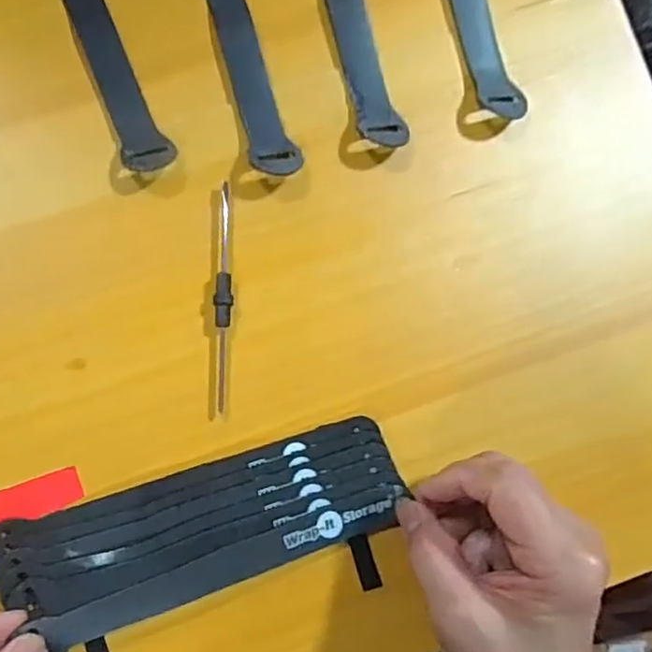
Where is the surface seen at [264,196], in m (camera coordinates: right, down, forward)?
(-0.034, -0.064, 0.329)

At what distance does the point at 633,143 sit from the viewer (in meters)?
0.37

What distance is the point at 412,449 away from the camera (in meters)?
0.33

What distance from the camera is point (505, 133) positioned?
1.194 ft

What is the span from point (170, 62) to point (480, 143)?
166 mm

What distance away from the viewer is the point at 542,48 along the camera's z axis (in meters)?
0.37

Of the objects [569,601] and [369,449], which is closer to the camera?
[569,601]

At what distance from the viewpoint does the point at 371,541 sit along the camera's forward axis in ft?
1.03

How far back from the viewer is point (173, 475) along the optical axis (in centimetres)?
29.7

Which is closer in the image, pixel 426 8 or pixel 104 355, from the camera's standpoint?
pixel 104 355

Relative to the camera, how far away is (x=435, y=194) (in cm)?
35.2

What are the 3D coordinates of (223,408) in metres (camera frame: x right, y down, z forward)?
(-0.053, 0.042, 0.307)

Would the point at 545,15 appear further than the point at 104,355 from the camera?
Yes

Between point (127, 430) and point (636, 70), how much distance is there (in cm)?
32.5

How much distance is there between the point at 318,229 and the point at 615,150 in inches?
6.37

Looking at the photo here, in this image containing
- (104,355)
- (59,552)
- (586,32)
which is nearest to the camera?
(59,552)

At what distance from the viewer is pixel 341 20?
354 mm

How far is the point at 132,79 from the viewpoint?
0.33m

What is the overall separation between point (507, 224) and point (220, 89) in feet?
0.54

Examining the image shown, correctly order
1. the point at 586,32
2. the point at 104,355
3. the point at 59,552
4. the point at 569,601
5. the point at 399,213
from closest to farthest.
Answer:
the point at 569,601 < the point at 59,552 < the point at 104,355 < the point at 399,213 < the point at 586,32

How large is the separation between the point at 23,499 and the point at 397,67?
0.954ft

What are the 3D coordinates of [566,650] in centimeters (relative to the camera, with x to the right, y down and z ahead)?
(9.2, 12.9, 25.4)

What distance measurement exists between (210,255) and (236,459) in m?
0.10
